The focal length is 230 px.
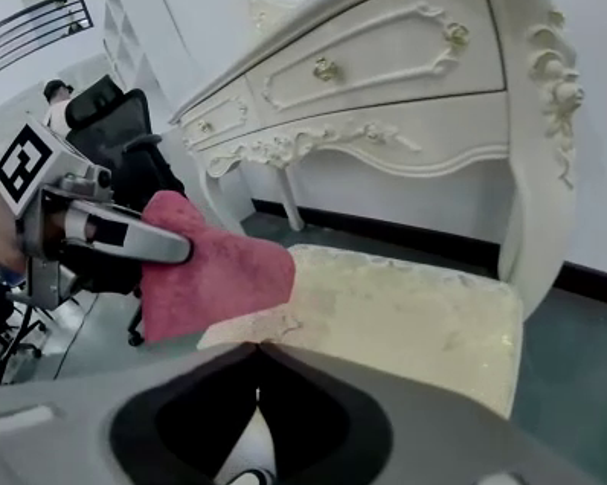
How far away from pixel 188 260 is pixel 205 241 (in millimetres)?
22

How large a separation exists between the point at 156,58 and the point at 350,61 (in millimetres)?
1417

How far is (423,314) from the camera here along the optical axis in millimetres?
232

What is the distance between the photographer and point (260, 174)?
139.8 cm

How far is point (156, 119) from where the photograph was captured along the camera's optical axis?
1260mm

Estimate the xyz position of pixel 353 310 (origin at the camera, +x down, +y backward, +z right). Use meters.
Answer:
(0.078, -0.264, 0.058)

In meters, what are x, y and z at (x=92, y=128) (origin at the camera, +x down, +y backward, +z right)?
(-0.588, -0.795, -1.073)

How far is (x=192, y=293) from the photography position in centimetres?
17.8

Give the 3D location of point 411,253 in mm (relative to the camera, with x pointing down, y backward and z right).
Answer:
(48, -908, 431)

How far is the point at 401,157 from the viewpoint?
288mm

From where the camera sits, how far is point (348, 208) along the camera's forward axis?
104.5cm

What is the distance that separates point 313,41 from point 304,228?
105.0cm

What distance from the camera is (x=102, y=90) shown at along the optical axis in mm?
731

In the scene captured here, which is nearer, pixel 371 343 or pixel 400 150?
pixel 371 343

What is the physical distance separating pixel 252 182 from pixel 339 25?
4.458ft

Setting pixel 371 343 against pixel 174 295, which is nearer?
pixel 174 295

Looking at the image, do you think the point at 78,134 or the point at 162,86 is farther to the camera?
the point at 162,86

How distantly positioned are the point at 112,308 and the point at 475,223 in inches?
75.11

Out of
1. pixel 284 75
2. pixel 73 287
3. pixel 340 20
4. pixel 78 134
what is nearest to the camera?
pixel 73 287

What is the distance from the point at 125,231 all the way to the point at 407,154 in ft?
1.050

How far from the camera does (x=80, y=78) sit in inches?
74.08

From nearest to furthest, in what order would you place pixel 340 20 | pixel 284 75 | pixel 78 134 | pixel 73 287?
pixel 73 287 < pixel 340 20 < pixel 284 75 < pixel 78 134

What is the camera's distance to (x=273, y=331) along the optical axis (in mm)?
275
